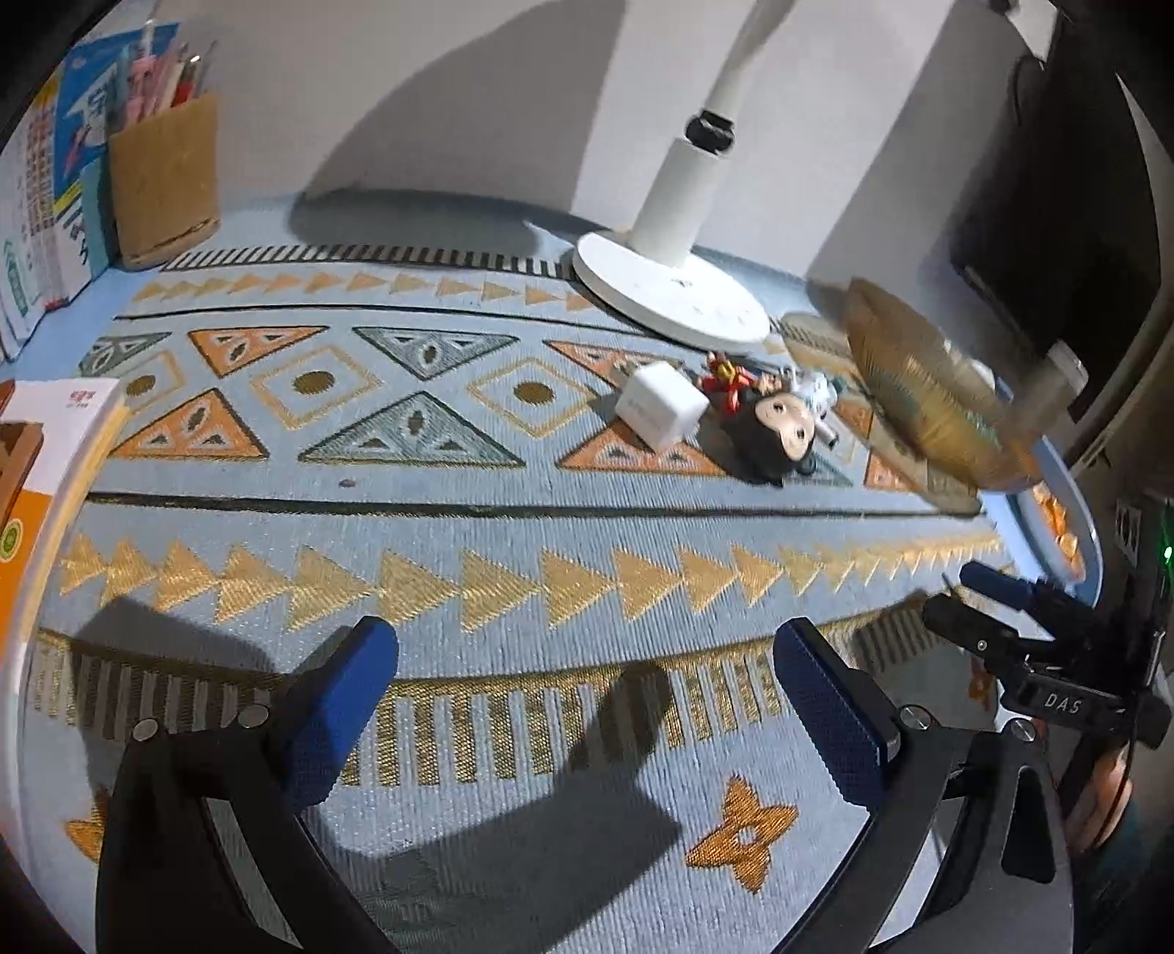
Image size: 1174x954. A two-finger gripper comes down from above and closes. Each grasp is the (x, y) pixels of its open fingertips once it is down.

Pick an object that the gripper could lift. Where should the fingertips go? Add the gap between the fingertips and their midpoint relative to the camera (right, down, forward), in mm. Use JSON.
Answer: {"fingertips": [[610, 374], [708, 465]], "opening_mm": 65, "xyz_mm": [35, -33, 204]}

